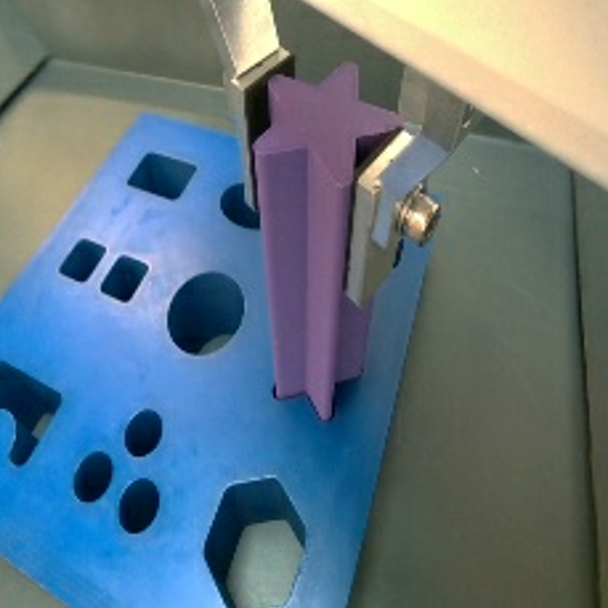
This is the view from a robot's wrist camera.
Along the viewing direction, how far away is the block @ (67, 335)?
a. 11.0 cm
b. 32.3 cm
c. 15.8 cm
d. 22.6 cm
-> d. 22.6 cm
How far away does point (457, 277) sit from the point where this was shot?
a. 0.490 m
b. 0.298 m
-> b. 0.298 m
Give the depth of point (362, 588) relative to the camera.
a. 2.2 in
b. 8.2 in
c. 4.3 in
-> b. 8.2 in
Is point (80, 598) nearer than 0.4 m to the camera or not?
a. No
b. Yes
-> b. Yes
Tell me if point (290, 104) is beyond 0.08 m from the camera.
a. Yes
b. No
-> a. Yes
